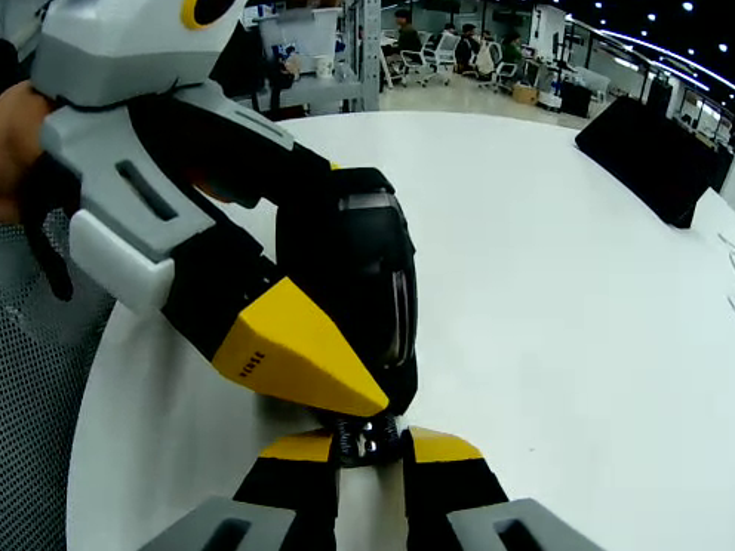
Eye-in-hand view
Prompt: I want to know how far the blade hook at (365, 431) is from the camera. I need it in cm. Reply in plain English.
Response: It's about 11.2 cm away.

Prompt: I want to know how far the spot at (117, 413) is from the camera. I need it in cm. Reply in plain English.
Response: It's about 11.7 cm away.

Prompt: I want to know how far the spot at (337, 373) is from the camera. I need it in cm. Reply in plain English.
Response: It's about 8.0 cm away.

Prompt: I want to know how far the spot at (169, 436) is from the camera. I need it in cm. Reply in plain English.
Response: It's about 11.4 cm away.

Prompt: I want to know how far the spot at (485, 67) is from the camera. I need it in cm. Reply in plain English.
Response: It's about 384.8 cm away.

Prompt: I want to know how far the spot at (387, 517) is from the camera. I need it in cm. Reply in plain English.
Response: It's about 9.5 cm away.

Prompt: the depth at the spot at (283, 68)? I need it in cm. Reply in plain English.
Response: Close to 86.4 cm.

Prompt: Length of the straight line joining the spot at (117, 413) and the blade hook at (365, 431)? I need it in cm. Reply in plain English.
Response: It comes to 13.4 cm.

